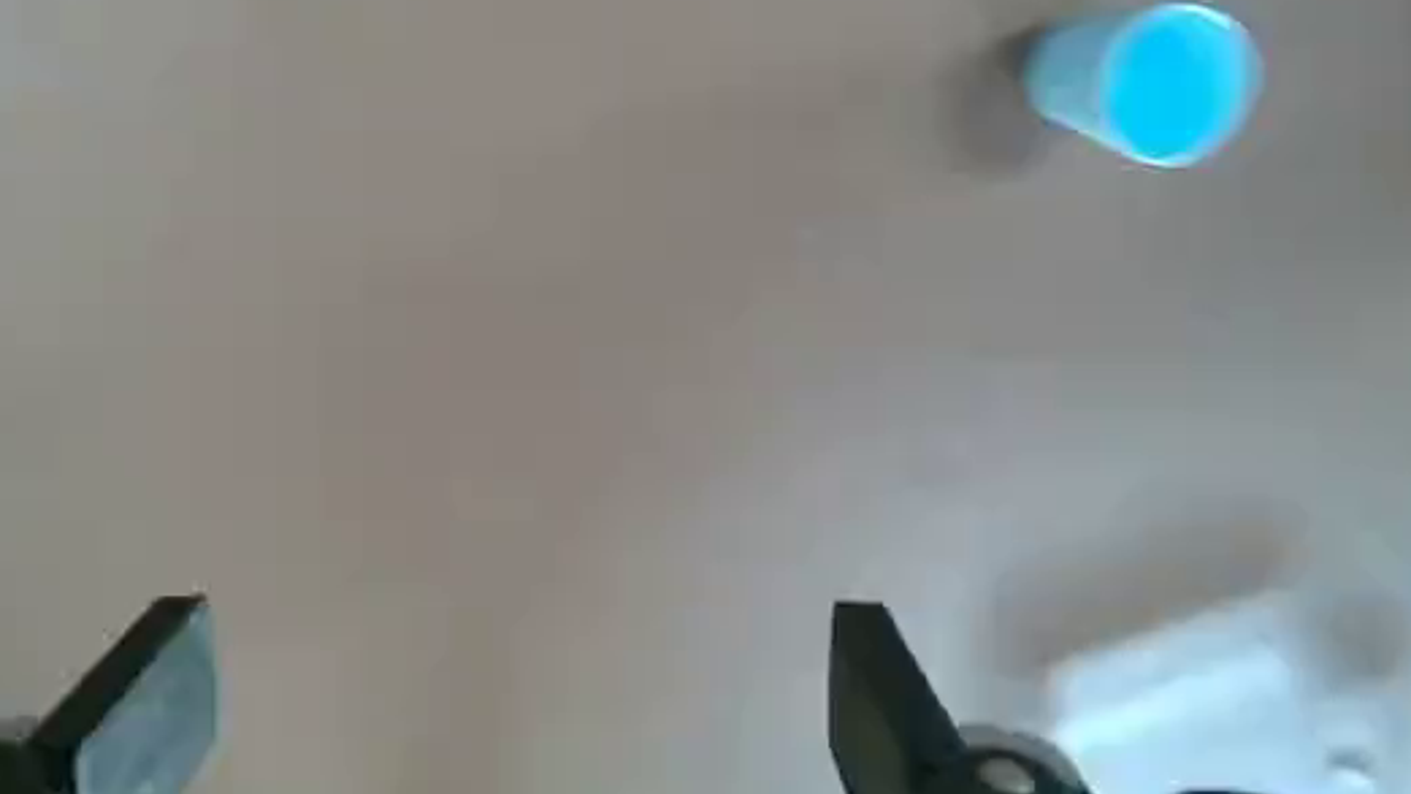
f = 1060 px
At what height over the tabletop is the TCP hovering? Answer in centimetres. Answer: 39.9 centimetres
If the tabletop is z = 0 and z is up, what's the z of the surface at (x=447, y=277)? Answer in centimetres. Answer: 0.0 centimetres
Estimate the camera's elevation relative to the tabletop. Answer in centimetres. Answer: 53.3 centimetres
